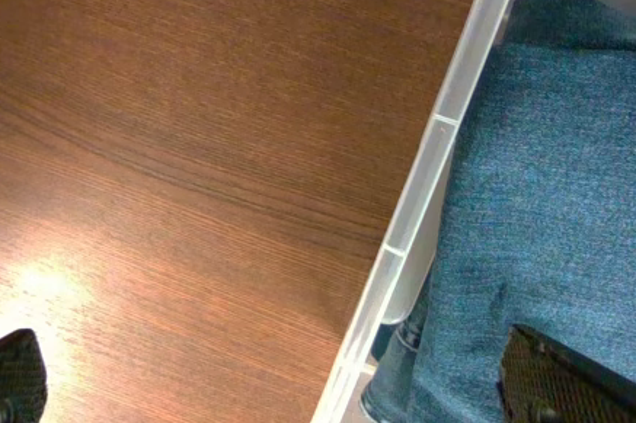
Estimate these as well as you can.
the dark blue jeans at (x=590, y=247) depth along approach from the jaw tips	7.5 centimetres.
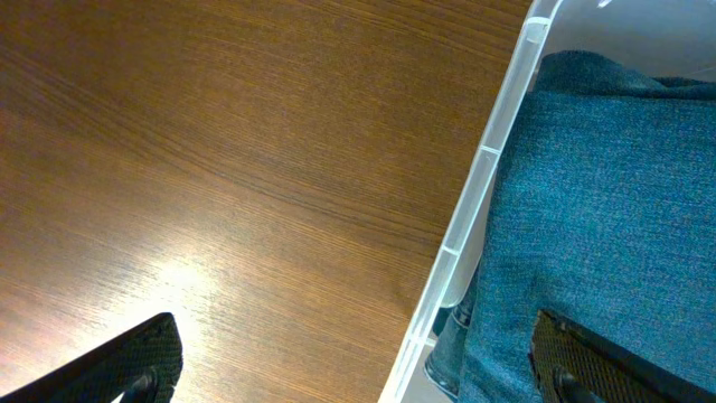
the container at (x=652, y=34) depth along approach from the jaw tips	21.5 centimetres.
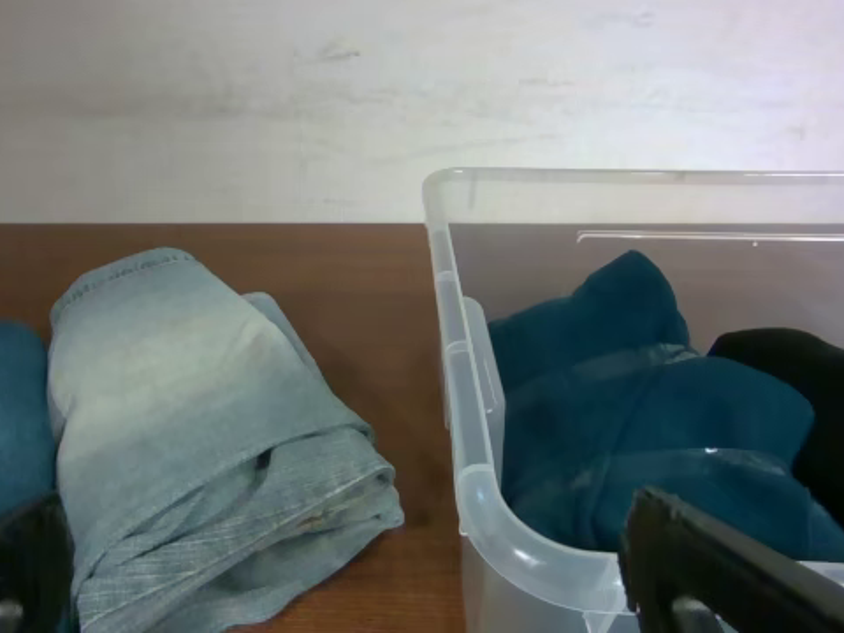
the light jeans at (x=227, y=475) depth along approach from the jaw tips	13.1 centimetres.
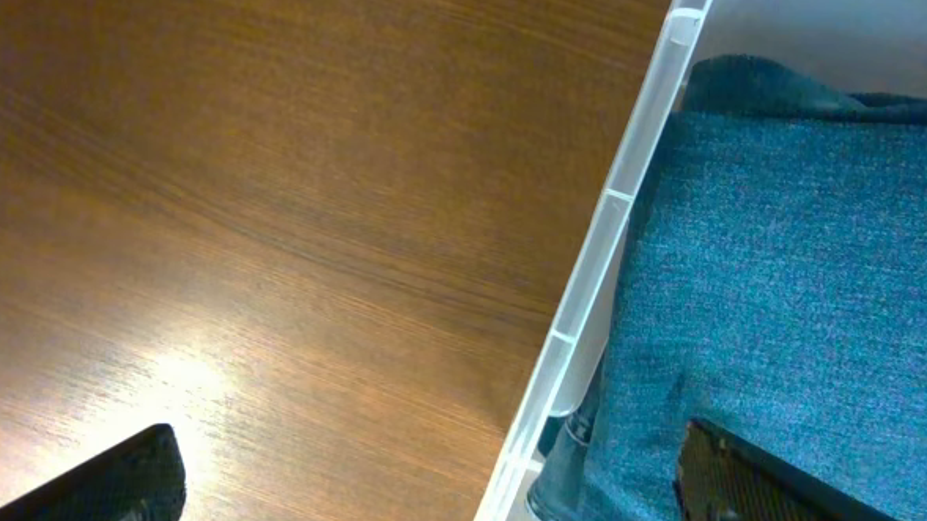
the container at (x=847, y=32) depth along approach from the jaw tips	21.5 centimetres.
